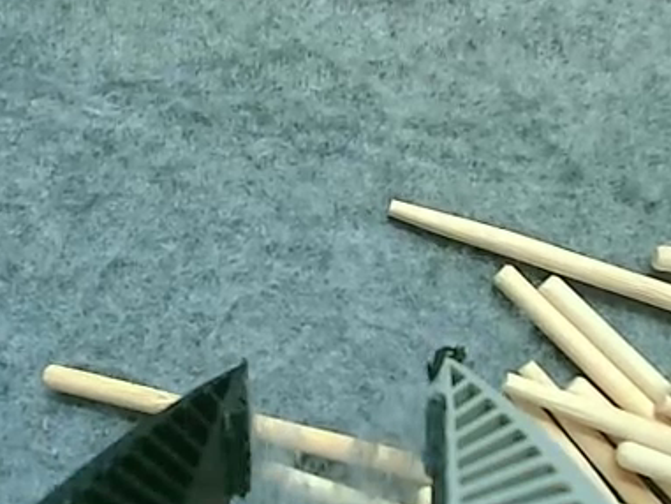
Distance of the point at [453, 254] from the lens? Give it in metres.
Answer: About 0.182 metres.
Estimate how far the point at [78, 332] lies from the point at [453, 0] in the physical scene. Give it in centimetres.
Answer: About 11.8 centimetres.
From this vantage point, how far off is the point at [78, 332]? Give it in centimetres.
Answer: About 17.9 centimetres.
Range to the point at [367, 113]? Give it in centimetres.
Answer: About 18.8 centimetres.
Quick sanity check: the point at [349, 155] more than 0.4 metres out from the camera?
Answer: No.
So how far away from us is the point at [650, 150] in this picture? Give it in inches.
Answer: About 7.4 inches.
